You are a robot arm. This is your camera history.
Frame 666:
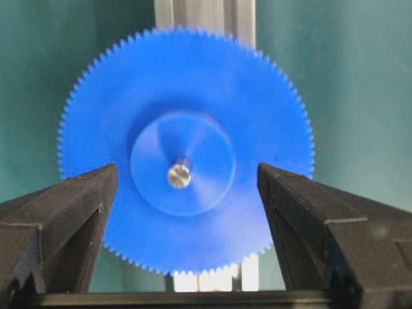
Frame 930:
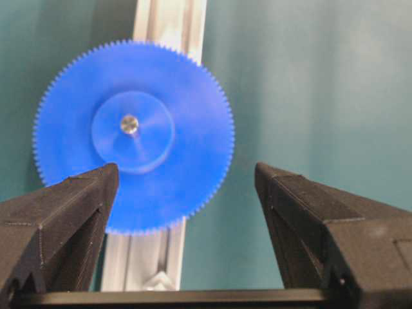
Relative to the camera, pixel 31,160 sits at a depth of 34.8 centimetres.
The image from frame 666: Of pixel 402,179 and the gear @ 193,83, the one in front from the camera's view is the gear @ 193,83.
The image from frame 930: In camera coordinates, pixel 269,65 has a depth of 37.8 centimetres.
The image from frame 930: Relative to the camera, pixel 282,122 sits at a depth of 36.8 centimetres.
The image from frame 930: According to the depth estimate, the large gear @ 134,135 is 28.9 centimetres from the camera.
